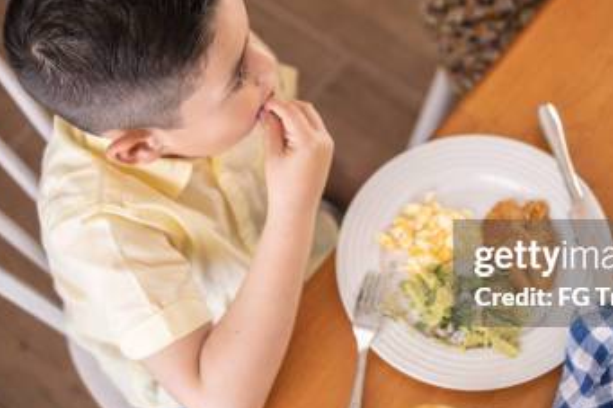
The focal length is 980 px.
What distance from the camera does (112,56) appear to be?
87 cm

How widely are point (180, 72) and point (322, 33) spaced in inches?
56.4

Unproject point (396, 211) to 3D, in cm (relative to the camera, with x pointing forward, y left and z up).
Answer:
(104, -10, -1)

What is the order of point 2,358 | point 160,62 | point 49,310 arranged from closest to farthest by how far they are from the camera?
point 160,62 → point 49,310 → point 2,358

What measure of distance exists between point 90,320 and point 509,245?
463mm

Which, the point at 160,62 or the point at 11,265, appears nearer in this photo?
the point at 160,62

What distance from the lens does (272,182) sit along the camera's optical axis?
3.22ft

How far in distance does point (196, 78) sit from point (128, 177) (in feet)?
0.62

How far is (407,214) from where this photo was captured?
3.36 ft

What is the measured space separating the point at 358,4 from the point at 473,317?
4.86 ft

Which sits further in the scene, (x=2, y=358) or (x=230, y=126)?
(x=2, y=358)

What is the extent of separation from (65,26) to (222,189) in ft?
1.14

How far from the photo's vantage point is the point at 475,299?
0.97 metres

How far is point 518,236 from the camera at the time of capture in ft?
3.29

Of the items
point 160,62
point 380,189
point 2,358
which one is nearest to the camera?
point 160,62

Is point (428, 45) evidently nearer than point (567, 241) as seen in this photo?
No

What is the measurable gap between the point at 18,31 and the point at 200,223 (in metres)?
0.31

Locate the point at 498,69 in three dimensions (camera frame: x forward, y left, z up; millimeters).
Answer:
(1102, -220, 154)

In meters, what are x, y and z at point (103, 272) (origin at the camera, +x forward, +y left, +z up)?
(1.00, 0.20, -0.07)

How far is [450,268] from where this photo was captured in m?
0.99

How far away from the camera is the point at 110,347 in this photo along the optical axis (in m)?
1.22

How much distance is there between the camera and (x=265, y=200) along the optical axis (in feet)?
4.00

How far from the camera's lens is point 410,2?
230 cm
